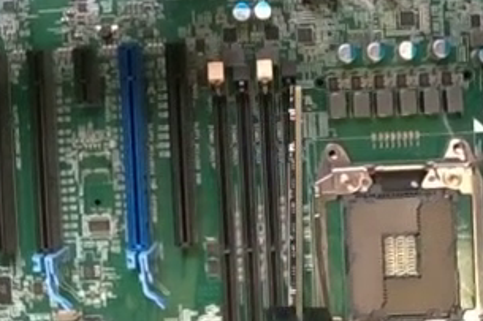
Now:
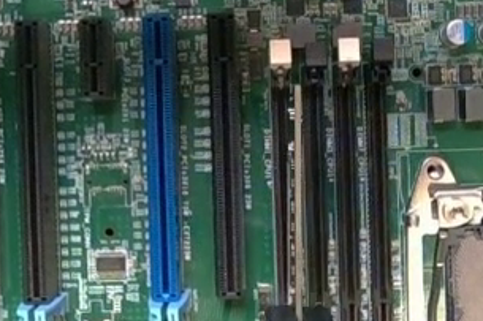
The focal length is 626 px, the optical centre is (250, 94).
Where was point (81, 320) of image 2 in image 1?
[78, 266]
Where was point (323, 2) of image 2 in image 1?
[251, 32]
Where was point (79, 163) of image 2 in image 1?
[75, 152]
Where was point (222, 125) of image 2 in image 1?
[177, 123]
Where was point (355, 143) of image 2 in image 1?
[275, 134]
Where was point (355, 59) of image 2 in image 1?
[268, 75]
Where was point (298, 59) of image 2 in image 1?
[229, 75]
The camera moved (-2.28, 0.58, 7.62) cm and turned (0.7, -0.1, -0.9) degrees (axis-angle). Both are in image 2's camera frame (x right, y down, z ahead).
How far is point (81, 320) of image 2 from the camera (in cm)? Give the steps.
Match in image 1: (78, 266)
Lens distortion: small
Without the rotation = (78, 266) rotated by (-0.7, 0.1, 0.9) degrees = (76, 271)
Disparity in y = 271 − 320 = -49 px
Pixels from centre = 271 − 94 = 177 px
Depth = (focal length × move down − pixels from centre × move ahead) ÷ disparity = (626 × 0.58 − 177 × 7.62) ÷ (-49) = (363.08 − 1348.74) ÷ (-49) = -985.66 ÷ (-49) = 20.1 cm
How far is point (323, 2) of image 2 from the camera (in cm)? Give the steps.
Match in image 1: (251, 32)
Lens distortion: small
Without the rotation = (251, 32) rotated by (-0.7, 0.1, 0.9) degrees = (253, 40)
Disparity in x = 253 − 323 = -70 px
Pixels from centre = 253 − 250 = 3 px
Depth = (focal length × move right − pixels from centre × move ahead) ÷ disparity = (626 × (-2.28) − 3 × 7.62) ÷ (-70) = (-1427.28 − 22.86) ÷ (-70) = -1450.14 ÷ (-70) = 20.7 cm
